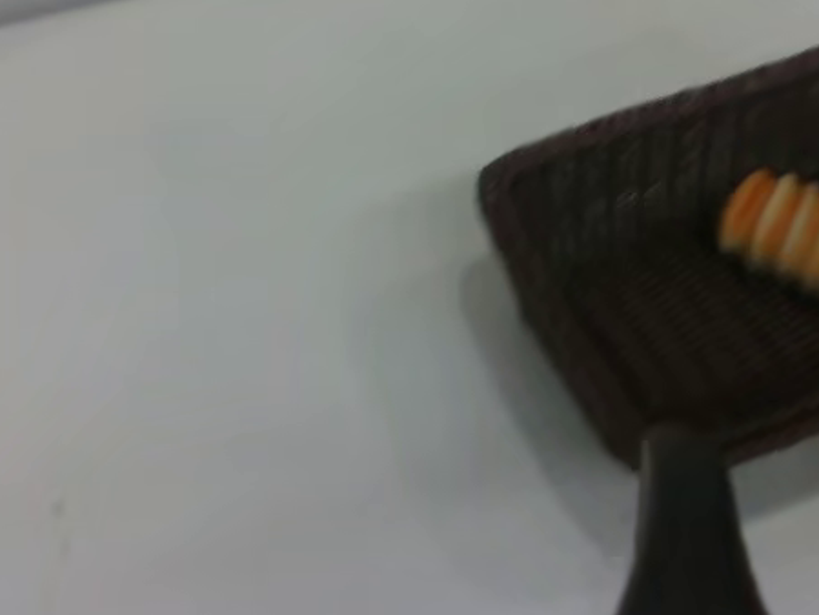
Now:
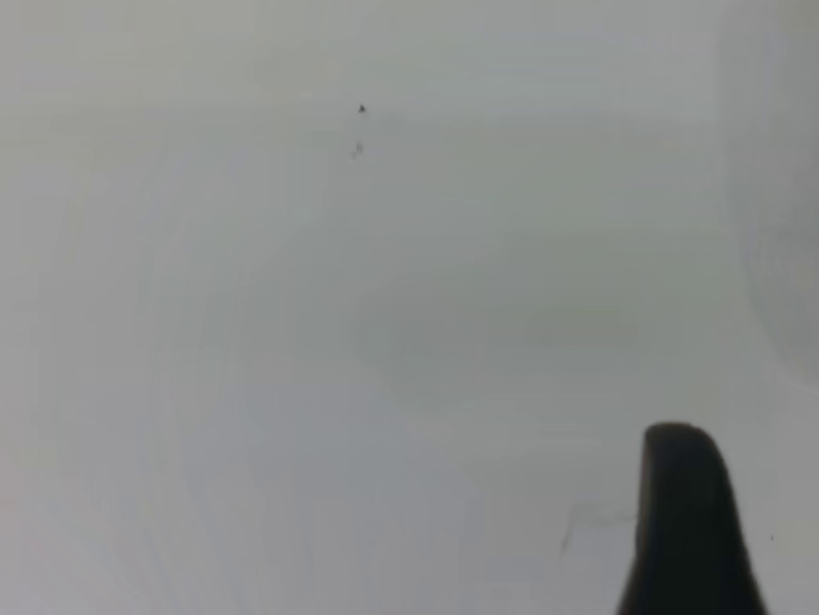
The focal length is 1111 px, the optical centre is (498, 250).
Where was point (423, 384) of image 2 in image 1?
out of view
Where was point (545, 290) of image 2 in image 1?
[268, 612]
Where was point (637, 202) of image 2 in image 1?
[324, 504]
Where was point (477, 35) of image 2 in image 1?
[144, 403]
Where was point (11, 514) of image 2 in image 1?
out of view
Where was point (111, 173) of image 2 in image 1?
out of view
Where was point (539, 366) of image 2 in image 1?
out of view
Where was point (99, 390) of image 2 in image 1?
out of view
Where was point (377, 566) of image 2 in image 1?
out of view
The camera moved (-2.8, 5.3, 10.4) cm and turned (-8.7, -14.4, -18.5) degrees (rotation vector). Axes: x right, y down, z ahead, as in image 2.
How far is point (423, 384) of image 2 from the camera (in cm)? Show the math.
Match in image 1: out of view, so can't triangulate
Depth ≈ 45.1 cm
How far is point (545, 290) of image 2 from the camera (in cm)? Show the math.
Match in image 1: (268, 612)
Lens distortion: small
Corrected for the turn = (268, 612) rotated by (8.7, 14.4, 18.5) degrees = (479, 385)
Disparity in y = 385 - 290 = 95 px
Pixels from centre = 385 - 250 = 135 px
Depth = (focal length * move down - pixels from centre * move ahead) / disparity = (1111 * 5.3 - 135 * 10.4) / 95 = (5888.3 - 1404) / 95 = 4484.3 / 95 = 47.2 cm
